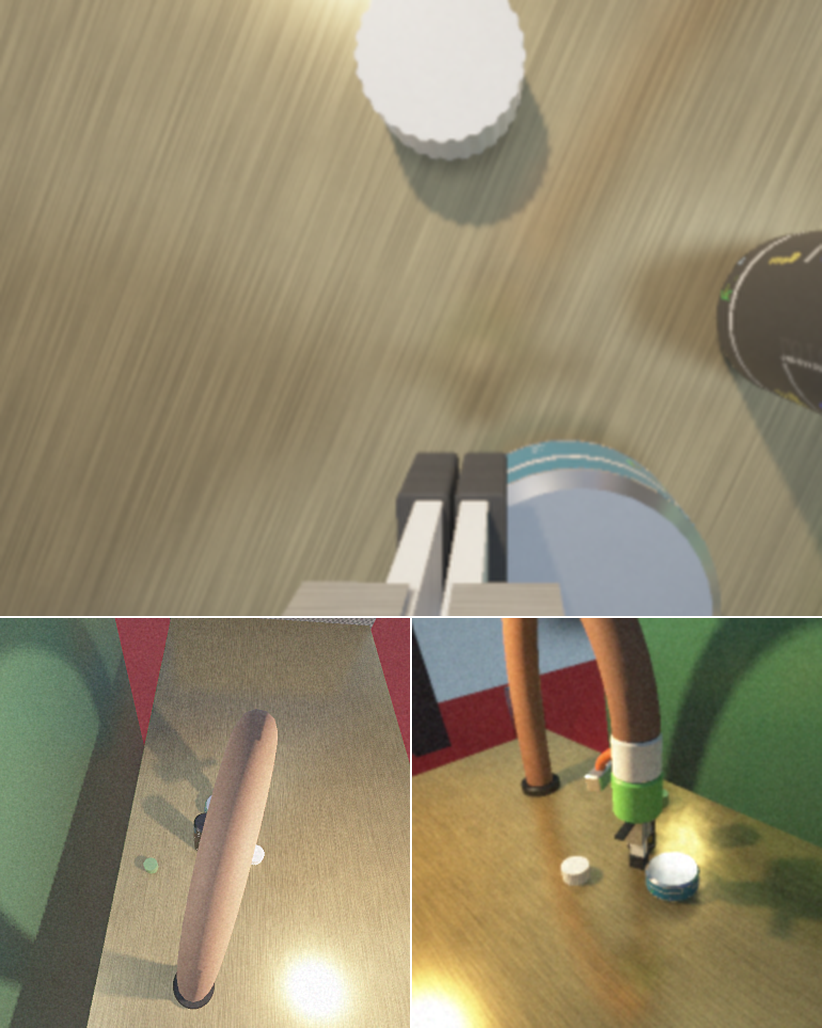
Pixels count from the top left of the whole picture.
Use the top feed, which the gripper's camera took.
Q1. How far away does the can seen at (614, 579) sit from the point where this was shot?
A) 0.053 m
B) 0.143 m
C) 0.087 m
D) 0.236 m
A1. B

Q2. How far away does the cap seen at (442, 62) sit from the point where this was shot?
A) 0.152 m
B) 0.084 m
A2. A

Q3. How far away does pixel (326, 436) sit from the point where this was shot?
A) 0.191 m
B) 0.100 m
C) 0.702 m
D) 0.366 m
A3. A

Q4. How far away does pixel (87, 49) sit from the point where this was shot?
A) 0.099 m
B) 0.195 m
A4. B

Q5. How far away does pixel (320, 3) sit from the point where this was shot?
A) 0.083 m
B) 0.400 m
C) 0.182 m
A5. C

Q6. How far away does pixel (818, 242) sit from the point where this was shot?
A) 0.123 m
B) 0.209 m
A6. A

